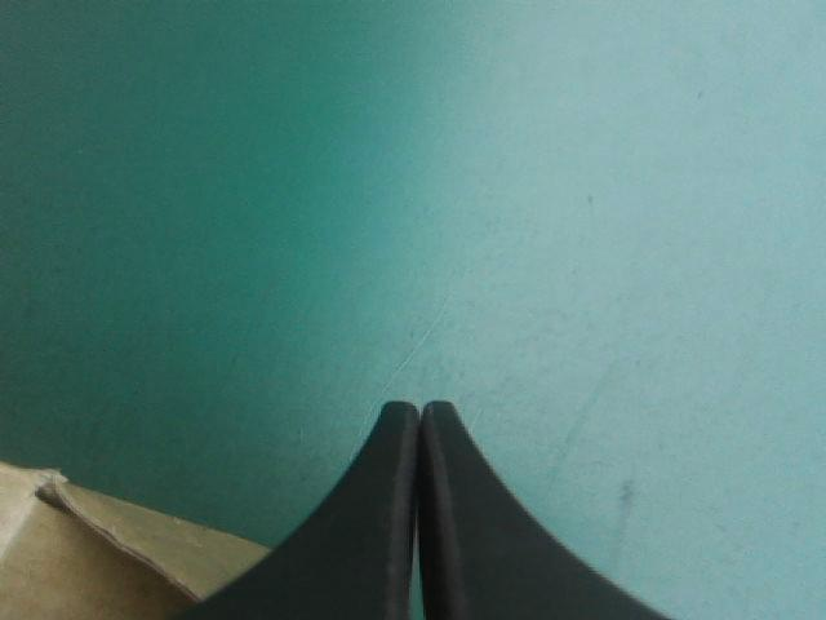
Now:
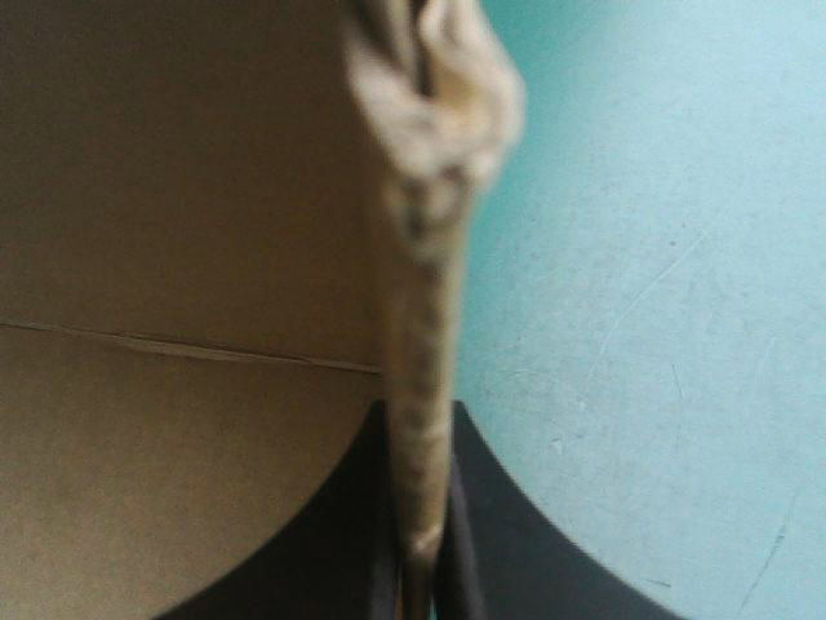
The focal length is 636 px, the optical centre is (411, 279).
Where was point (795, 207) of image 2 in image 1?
[504, 320]
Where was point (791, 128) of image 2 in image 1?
[506, 247]
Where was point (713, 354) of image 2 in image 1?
hidden
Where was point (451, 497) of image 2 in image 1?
on the gripper
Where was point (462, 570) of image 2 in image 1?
on the gripper
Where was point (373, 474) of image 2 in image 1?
on the gripper
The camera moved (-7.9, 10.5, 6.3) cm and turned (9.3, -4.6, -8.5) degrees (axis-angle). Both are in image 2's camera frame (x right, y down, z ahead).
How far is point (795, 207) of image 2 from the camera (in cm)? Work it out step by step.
Match in image 1: (504, 320)
Lens distortion: small
Corrected for the turn = (504, 320) rotated by (-9.3, 4.6, 8.5) degrees = (545, 445)
Shift in x = 545 − 795 = -250 px
Pixels from centre = 545 − 411 = 134 px
Depth = (focal length × move right − pixels from centre × move ahead) ÷ shift = (636 × (-7.9) − 134 × 6.3) ÷ (-250) = (-5024.4 − 844.2) ÷ (-250) = -5868.6 ÷ (-250) = 23.5 cm
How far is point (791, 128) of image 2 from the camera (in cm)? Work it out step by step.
Match in image 1: (506, 247)
Lens distortion: small
Corrected for the turn = (506, 247) rotated by (-9.3, 4.6, 8.5) degrees = (556, 369)
Shift in y = 369 − 128 = 241 px
Pixels from centre = 369 − 279 = 90 px
Depth = (focal length × move down − pixels from centre × move ahead) ÷ shift = (636 × 10.5 − 90 × 6.3) ÷ 241 = (6678 − 567) ÷ 241 = 6111 ÷ 241 = 25.4 cm
